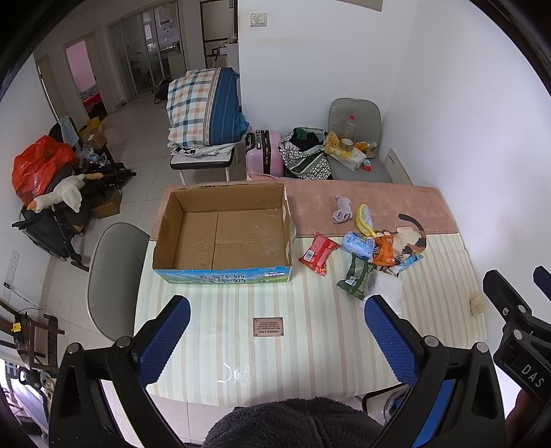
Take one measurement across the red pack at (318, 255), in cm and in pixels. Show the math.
Physical size ≈ 10.5 cm
Edges: (310, 269), (328, 238)
Apparent size = √((328 - 310)² + (269 - 238)²) = 36 px
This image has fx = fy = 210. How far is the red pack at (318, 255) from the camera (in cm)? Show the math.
Distance = focal length × physical size / apparent size = 210 × 10.5 / 36 = 61.2 cm
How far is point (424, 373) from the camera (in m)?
0.05
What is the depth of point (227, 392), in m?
0.41
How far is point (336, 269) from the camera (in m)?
0.59
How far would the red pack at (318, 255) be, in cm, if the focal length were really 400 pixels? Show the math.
Distance = focal length × physical size / apparent size = 400 × 10.5 / 36 = 116.7 cm
